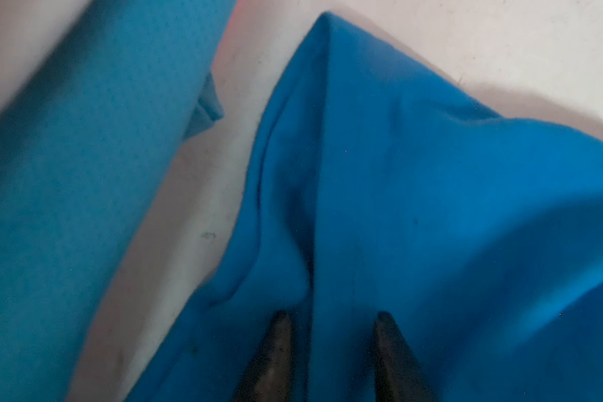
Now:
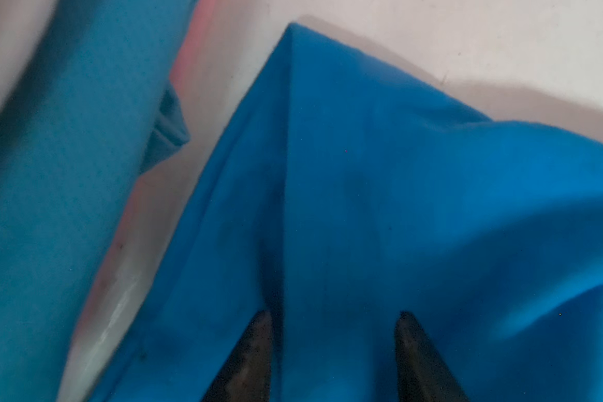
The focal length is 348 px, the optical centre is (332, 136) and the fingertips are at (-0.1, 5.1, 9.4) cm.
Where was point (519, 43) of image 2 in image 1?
[525, 52]
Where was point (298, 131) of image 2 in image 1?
[329, 118]
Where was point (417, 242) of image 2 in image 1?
[441, 238]
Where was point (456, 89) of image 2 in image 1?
[471, 90]
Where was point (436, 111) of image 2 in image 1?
[455, 107]
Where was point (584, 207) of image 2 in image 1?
[594, 204]
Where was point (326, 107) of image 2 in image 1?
[356, 96]
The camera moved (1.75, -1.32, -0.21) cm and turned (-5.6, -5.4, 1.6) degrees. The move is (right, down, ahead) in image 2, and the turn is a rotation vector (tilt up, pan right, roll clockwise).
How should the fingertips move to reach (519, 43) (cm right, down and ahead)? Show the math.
Same point in image 1: (525, 52)
Lens distortion: small
Without the rotation = (525, 52) rotated by (5.6, 5.4, -1.6) degrees = (574, 2)
Shift in x = 574 - 519 = 55 px
Pixels from centre = 574 - 332 = 242 px
Depth = (focal length · move right - pixels from centre · move ahead) / shift = (348 · 1.75 - 242 · (-0.21)) / 55 = (609 - (-50.82)) / 55 = 659.82 / 55 = 12.0 cm
Right of the camera ≈ 6.4 cm
Down from the camera ≈ -3.0 cm
Offset = (right, down, depth) - fingertips = (6.4, -3.0, 12.0) - (-0.1, 5.1, 9.4) = (6.5, -8.1, 2.6) cm
Between the fingers? no
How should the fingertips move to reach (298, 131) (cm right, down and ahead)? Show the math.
Same point in image 1: (329, 118)
Lens distortion: small
Without the rotation = (329, 118) rotated by (5.6, 5.4, -1.6) degrees = (361, 83)
Shift in x = 361 - 298 = 63 px
Pixels from centre = 361 - 332 = 29 px
Depth = (focal length · move right - pixels from centre · move ahead) / shift = (348 · 1.75 - 29 · (-0.21)) / 63 = (609 - (-6.09)) / 63 = 615.09 / 63 = 9.8 cm
Right of the camera = (x - centre x) · depth / focal length = (298 - 332) · 9.8 / 348 = -1.0 cm
Down from the camera = (y - centre y) · depth / focal length = (131 - 136) · 9.8 / 348 = -0.1 cm
Offset = (right, down, depth) - fingertips = (-1.0, -0.1, 9.8) - (-0.1, 5.1, 9.4) = (-0.9, -5.2, 0.4) cm
Between the fingers? no
